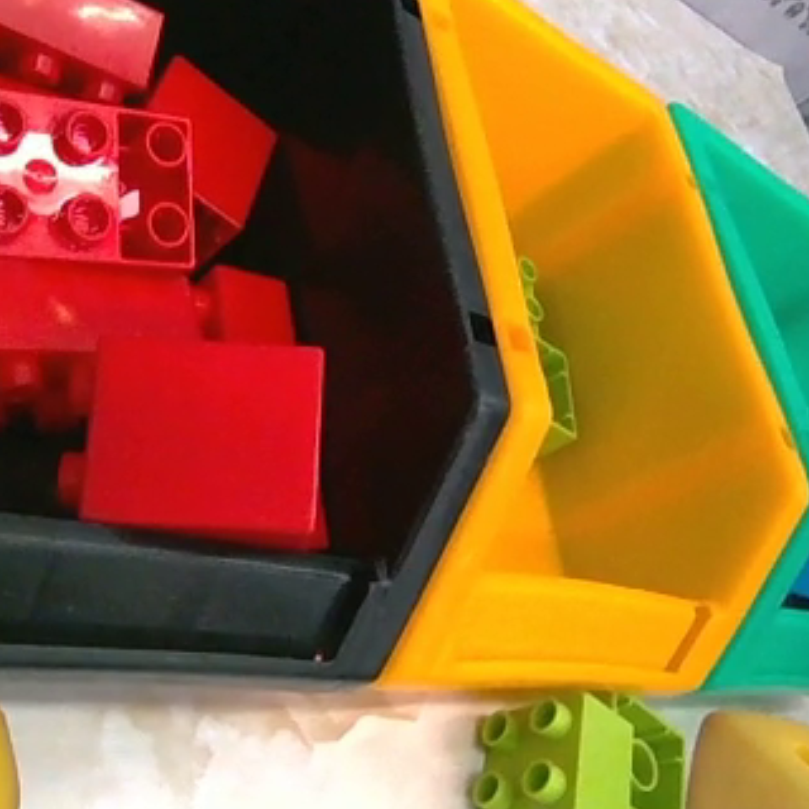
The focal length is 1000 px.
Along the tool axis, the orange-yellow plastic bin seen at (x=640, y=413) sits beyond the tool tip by twenty centimetres.
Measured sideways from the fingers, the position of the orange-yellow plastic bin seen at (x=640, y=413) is nine centimetres right.
